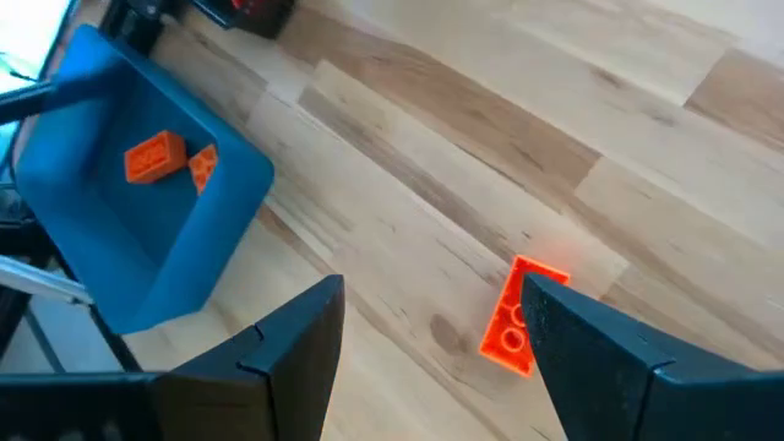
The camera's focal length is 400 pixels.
Q: Is the red-orange block located at (156, 158) too wide for a parallel gripper with a 70mm stroke? Yes or no?
A: No
Q: If the orange brick located at (202, 163) marks the destination, how far should the red-orange block located at (156, 158) travel left/right, up/down and forward/back as the camera sees it? (in millimetres)
A: right 58, down 8, back 25
